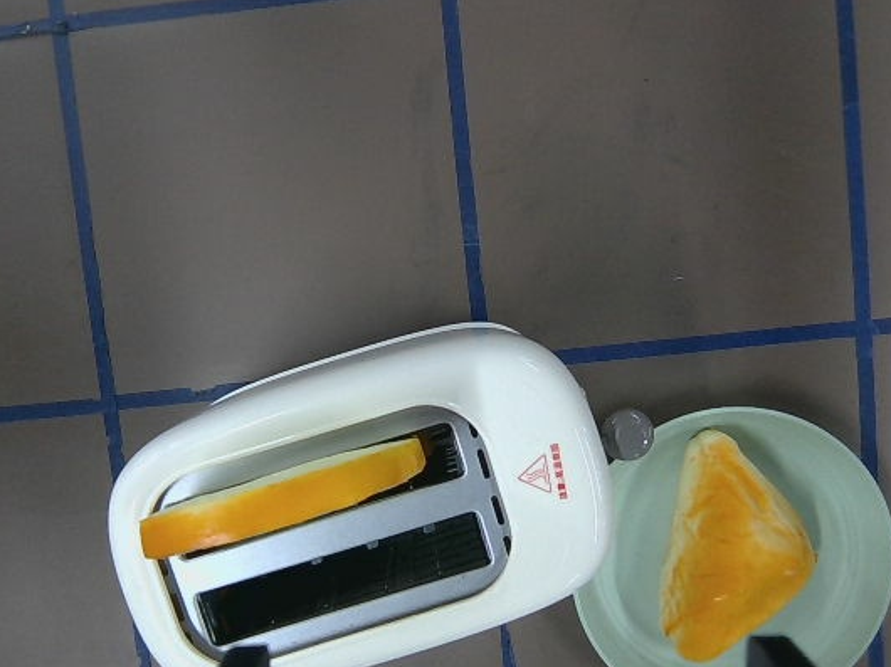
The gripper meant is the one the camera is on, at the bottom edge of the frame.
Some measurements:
Q: What distance along the pointing axis separates the jaws from the white two-slot toaster at [496, 533], in inches?
A: 7.1
Q: Is the gripper's aim off the white two-slot toaster at [496, 533] by no more than 0.67 inches?
A: no
